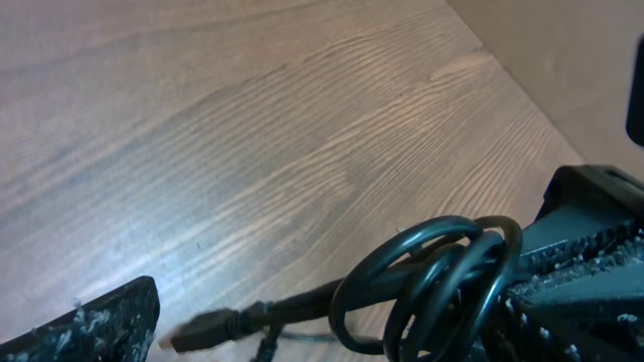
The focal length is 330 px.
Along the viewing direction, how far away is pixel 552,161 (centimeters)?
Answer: 64.1
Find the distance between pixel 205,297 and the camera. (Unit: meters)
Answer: 0.290
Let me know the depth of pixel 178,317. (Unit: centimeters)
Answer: 27.5
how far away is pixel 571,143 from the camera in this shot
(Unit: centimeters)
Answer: 69.6
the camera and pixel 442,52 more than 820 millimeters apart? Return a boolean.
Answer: False
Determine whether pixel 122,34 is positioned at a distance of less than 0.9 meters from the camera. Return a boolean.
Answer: True
